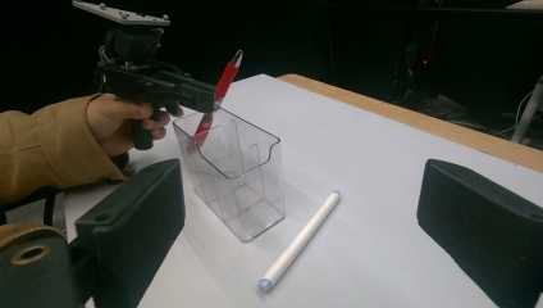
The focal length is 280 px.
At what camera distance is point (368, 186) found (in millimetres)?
354

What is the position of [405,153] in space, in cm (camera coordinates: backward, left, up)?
(-40.9, -19.7, 0.1)

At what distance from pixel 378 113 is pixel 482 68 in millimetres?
1529

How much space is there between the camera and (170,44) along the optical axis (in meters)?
1.14

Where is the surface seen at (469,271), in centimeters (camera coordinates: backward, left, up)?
(-7.5, -5.4, -3.2)

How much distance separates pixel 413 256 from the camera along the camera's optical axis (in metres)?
0.27

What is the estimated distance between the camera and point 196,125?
1.116ft

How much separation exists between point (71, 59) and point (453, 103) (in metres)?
2.32

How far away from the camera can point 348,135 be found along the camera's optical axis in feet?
1.53

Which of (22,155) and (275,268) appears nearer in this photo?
(275,268)

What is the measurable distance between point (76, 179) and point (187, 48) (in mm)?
965

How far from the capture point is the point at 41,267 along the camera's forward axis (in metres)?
0.05

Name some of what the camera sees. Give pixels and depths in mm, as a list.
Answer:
- box [240,186]: 252 mm
- white pen [301,239]: 280 mm

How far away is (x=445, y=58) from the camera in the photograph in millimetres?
1859

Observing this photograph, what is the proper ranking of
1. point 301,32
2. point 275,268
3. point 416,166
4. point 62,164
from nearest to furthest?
1. point 275,268
2. point 62,164
3. point 416,166
4. point 301,32

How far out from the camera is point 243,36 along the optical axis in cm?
133.6

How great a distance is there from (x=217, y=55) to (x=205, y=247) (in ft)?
3.77

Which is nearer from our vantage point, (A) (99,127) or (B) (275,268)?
(B) (275,268)
